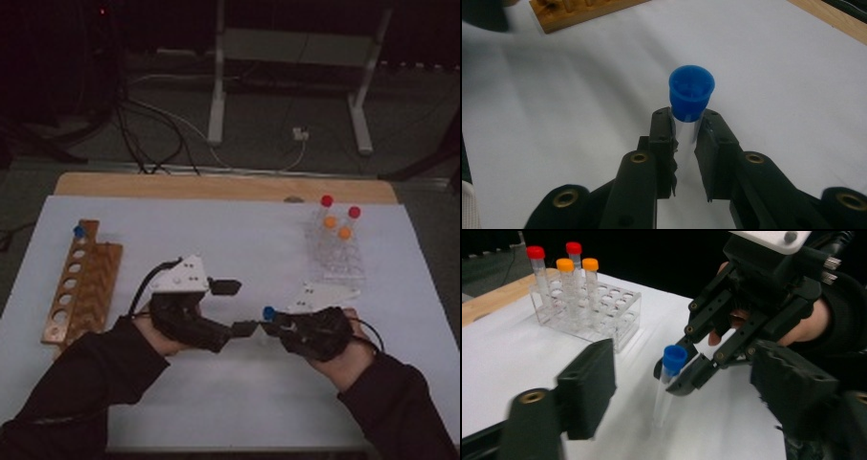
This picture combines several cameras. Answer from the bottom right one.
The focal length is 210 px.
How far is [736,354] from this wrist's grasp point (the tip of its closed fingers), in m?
0.060

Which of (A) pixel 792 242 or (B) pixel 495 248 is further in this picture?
(B) pixel 495 248

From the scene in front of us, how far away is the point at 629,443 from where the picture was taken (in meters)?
0.230

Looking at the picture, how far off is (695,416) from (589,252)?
102.7 cm

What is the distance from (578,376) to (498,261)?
7.969 feet

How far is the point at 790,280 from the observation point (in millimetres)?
141

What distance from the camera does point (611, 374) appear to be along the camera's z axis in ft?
0.304

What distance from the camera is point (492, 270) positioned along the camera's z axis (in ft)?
5.597

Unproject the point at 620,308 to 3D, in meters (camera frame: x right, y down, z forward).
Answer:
(-0.064, -0.055, 0.306)

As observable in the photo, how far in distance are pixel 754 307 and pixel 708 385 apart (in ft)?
0.551

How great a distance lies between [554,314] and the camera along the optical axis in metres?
0.340

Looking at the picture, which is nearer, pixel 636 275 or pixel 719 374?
pixel 719 374

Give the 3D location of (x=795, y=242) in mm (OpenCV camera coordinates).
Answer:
(71, -57, 113)

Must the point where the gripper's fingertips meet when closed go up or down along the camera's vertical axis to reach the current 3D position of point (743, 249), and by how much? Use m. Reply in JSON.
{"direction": "up", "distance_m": 0.074}

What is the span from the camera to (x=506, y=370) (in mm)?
279

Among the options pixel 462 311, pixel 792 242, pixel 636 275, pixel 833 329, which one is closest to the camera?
pixel 792 242

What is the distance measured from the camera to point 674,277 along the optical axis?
86.5 cm

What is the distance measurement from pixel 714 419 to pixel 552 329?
29.8 centimetres

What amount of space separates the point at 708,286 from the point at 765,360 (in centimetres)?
11.5

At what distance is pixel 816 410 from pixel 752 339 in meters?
0.097

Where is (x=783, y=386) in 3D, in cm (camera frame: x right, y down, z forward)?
(4.2, 1.4, 7.3)

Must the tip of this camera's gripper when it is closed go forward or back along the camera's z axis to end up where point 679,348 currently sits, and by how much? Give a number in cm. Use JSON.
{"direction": "forward", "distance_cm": 3.4}

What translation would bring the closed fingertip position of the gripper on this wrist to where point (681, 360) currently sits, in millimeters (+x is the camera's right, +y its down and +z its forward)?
(2, 2, 27)

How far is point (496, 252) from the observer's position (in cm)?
196.5

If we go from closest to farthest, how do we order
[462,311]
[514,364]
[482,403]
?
1. [482,403]
2. [514,364]
3. [462,311]

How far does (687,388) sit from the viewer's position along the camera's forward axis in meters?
0.161
